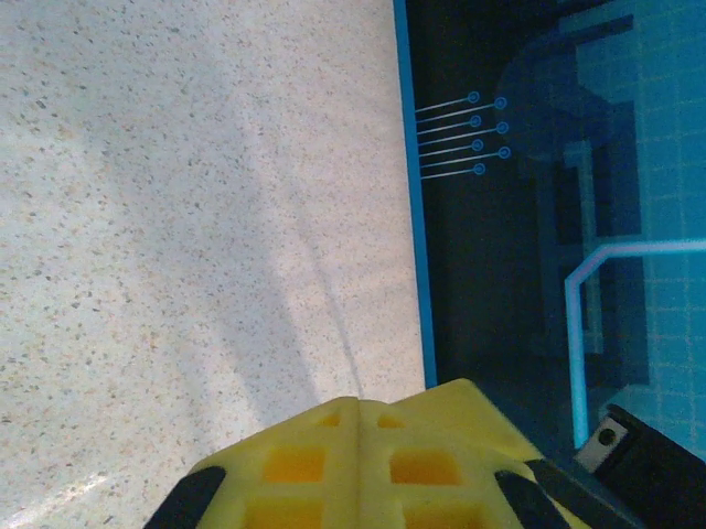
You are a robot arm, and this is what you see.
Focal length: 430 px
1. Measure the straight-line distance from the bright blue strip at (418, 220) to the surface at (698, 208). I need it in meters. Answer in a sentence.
The 3D distance between the bright blue strip at (418, 220) and the surface at (698, 208) comes to 0.36 m.
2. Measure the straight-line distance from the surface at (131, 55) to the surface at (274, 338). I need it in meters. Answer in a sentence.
The 3D distance between the surface at (131, 55) and the surface at (274, 338) comes to 0.24 m.
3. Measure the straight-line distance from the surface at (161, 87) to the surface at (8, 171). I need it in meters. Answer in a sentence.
The 3D distance between the surface at (161, 87) and the surface at (8, 171) comes to 0.12 m.
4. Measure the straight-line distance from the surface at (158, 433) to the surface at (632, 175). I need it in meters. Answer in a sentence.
The 3D distance between the surface at (158, 433) and the surface at (632, 175) comes to 0.62 m.
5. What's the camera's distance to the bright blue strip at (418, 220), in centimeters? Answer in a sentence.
The distance from the camera to the bright blue strip at (418, 220) is 69 cm.
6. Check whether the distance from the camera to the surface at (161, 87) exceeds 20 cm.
yes
